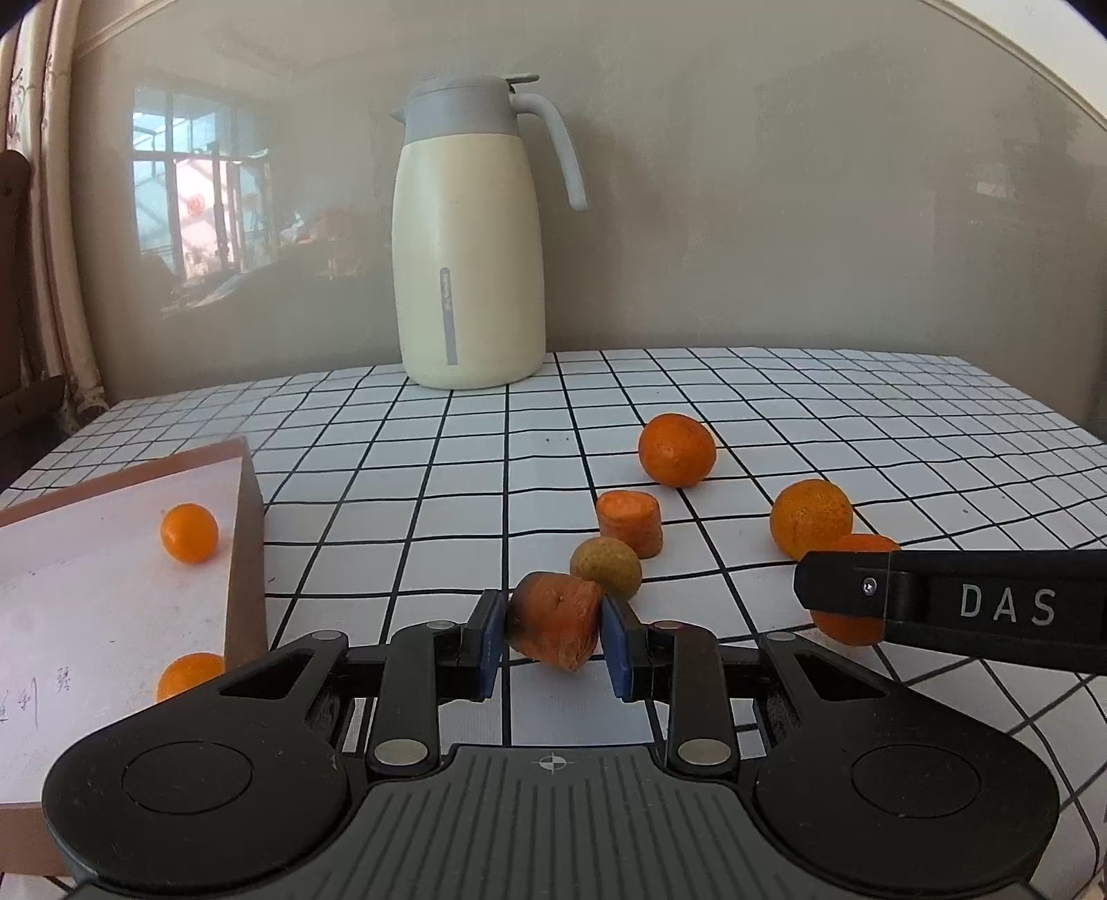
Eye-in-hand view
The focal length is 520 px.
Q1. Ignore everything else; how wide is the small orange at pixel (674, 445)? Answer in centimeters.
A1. Approx. 4.2 cm

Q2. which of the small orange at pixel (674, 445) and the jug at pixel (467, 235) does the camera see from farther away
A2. The jug

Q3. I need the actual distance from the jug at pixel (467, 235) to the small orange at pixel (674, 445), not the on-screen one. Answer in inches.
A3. Approx. 9.5 in

